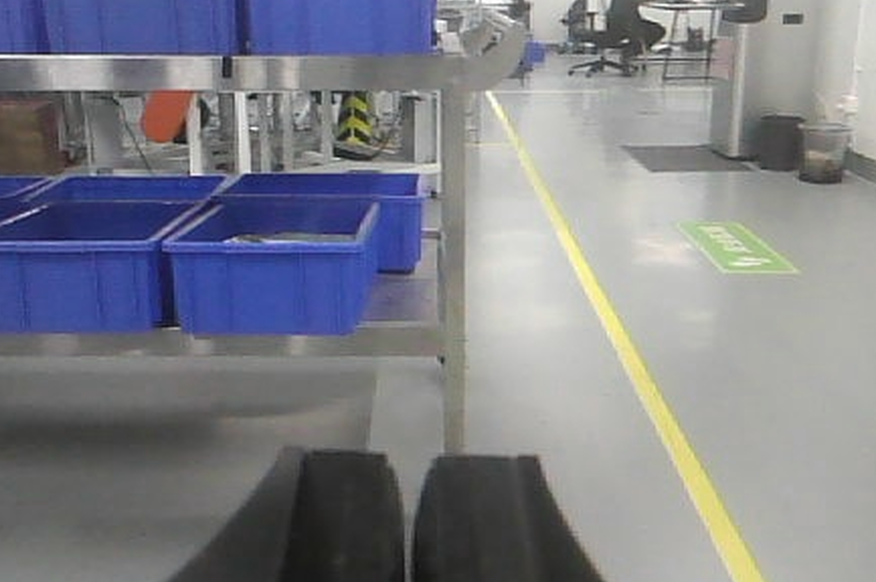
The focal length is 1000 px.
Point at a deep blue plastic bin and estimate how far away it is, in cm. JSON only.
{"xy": [106, 9], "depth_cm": 176.0}
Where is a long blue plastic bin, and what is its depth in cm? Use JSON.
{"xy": [239, 285], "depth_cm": 172.6}
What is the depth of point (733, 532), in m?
1.846
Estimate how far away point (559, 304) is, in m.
3.091
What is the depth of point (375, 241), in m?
2.056
